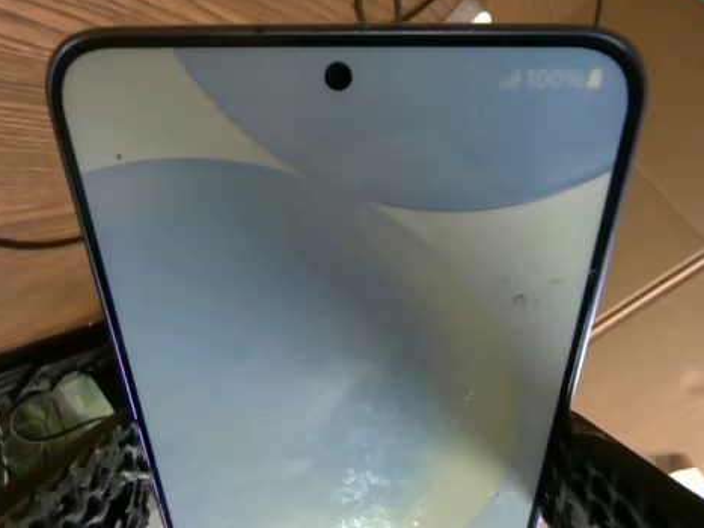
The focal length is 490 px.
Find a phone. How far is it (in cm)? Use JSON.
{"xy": [348, 183], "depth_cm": 6.6}
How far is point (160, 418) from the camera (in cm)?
8.6
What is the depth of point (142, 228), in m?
0.071
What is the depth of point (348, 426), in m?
0.085
